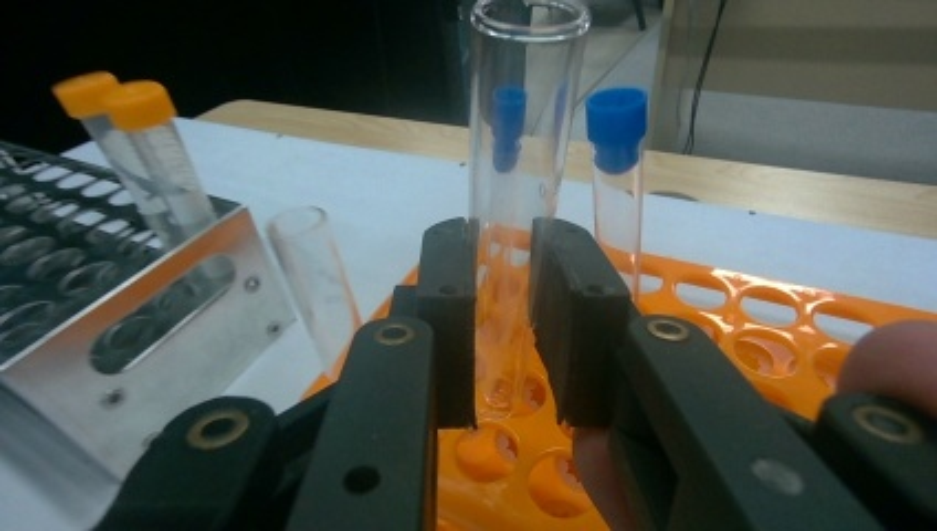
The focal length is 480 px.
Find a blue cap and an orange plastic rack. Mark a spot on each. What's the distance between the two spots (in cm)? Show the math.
Blue cap: pixel (615, 105), depth ≈ 12.4 cm
Orange plastic rack: pixel (785, 326), depth ≈ 16.5 cm
Gap in the image plane ≈ 9.5 cm
Depth gap = 16.5 − 12.4 = 4.1 cm
Straight-line distance = √(gap in the image plane² + depth gap²) = √(9.5² + 4.1²) = 10.3 cm
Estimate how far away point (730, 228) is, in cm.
28.2
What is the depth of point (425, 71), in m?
1.438
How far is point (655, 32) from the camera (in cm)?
301.1
